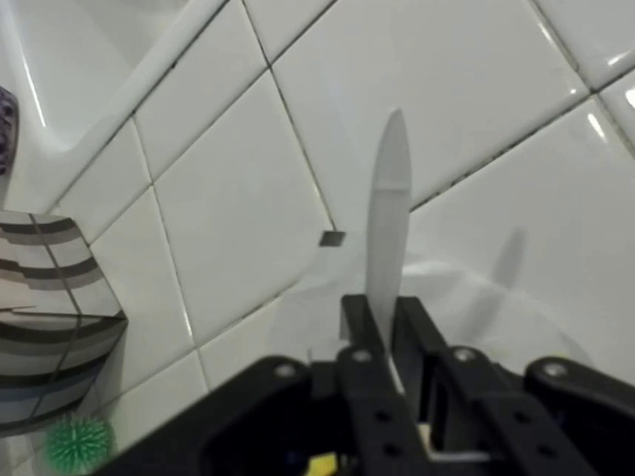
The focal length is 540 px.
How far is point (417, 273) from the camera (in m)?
0.226
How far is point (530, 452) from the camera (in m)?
0.088
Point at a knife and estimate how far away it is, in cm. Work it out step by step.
Position in the image: (388, 215)
Opposite edges: (366, 226), (408, 230)
Size in the image = √((408 - 366)² + (230 - 226)²) = 42 px
Real size ≈ 1.2 cm
Depth = focal length · real size / size in the image = 540 · 1.2 / 42 = 15.4 cm
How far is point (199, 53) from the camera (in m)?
0.330
